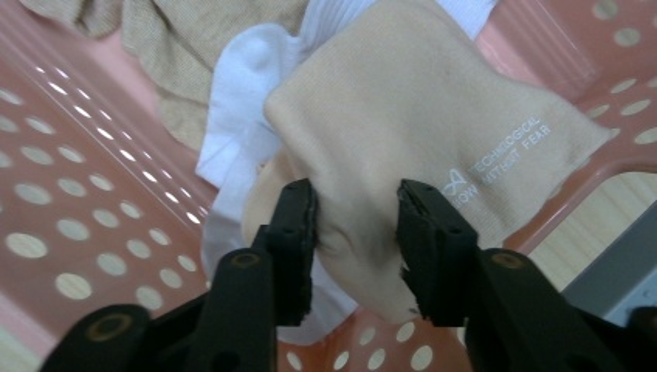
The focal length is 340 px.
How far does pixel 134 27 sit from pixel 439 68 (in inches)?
4.43

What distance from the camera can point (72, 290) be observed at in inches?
3.31

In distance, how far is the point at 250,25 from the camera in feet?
0.417

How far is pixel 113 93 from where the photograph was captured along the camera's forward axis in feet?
0.475

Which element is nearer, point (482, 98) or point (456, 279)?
point (456, 279)

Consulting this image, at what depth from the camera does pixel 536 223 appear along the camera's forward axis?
118 millimetres

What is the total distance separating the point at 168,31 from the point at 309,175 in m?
0.088

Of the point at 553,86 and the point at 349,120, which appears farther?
the point at 553,86

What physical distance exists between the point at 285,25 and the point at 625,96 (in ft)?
0.453

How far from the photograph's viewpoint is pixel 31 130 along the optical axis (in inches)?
4.66

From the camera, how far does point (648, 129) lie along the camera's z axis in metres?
0.114

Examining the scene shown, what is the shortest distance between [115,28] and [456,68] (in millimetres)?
137

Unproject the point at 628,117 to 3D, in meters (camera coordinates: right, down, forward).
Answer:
(0.112, -0.026, 0.124)

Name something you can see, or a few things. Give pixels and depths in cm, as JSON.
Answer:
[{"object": "pink plastic basket", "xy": [70, 233], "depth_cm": 9.7}, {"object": "coarser tan cloth", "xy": [178, 47], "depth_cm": 13.1}, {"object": "soft beige knit sock", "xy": [411, 140], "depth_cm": 9.6}, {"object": "ribbed white sock", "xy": [239, 99], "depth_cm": 13.0}]

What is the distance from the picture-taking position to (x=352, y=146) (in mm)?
96

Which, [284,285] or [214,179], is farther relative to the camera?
[214,179]

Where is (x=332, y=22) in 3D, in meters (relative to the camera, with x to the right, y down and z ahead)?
(0.002, -0.062, 0.128)

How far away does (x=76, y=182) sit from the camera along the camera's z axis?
0.117 metres
